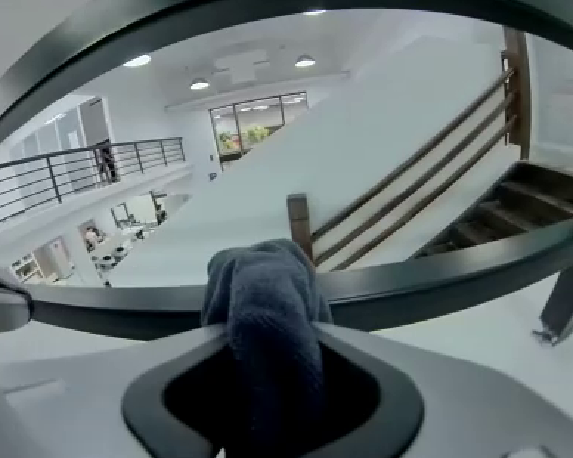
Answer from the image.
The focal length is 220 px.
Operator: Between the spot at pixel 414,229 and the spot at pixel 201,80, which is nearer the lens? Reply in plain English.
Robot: The spot at pixel 201,80 and the spot at pixel 414,229 differ in depth, and the closer of them is the spot at pixel 414,229.
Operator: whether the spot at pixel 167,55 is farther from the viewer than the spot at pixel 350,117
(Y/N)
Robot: Y
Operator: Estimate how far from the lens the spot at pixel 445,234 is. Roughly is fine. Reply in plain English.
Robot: The spot at pixel 445,234 has a depth from the camera of 5 feet.
